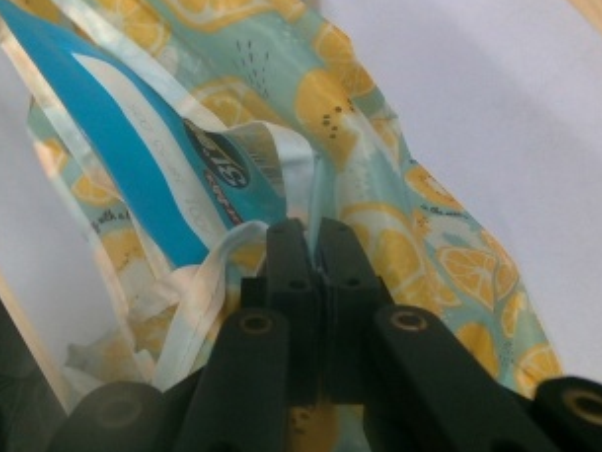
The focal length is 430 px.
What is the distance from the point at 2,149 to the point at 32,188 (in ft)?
0.166

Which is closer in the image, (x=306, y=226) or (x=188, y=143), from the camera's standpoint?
(x=306, y=226)

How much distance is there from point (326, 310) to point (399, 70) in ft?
1.015

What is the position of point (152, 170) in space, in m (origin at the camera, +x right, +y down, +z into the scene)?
(-0.047, -0.018, 0.133)

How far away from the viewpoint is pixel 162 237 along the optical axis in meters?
0.126

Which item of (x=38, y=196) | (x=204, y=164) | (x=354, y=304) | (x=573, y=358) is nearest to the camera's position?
(x=354, y=304)

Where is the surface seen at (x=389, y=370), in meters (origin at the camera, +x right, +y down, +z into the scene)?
(0.013, 0.022, 0.066)

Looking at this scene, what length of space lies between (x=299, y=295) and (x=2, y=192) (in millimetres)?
389

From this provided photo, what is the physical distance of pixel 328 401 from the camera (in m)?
0.085

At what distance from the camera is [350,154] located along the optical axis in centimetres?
15.1

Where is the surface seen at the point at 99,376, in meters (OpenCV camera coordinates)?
(-0.164, 0.122, 0.335)

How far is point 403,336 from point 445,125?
30.4 centimetres

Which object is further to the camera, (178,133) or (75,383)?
(75,383)

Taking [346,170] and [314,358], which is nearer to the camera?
[314,358]

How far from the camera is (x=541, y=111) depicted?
1.112ft

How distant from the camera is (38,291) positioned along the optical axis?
349mm

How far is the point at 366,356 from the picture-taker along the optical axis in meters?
0.078

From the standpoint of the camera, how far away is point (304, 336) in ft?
0.267

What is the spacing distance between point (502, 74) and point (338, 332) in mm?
331

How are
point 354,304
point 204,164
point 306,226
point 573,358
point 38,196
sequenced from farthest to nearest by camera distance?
point 38,196 → point 573,358 → point 204,164 → point 306,226 → point 354,304

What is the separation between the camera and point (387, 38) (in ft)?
1.157

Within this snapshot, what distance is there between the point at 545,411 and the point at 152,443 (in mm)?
50

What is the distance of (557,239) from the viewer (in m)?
0.327
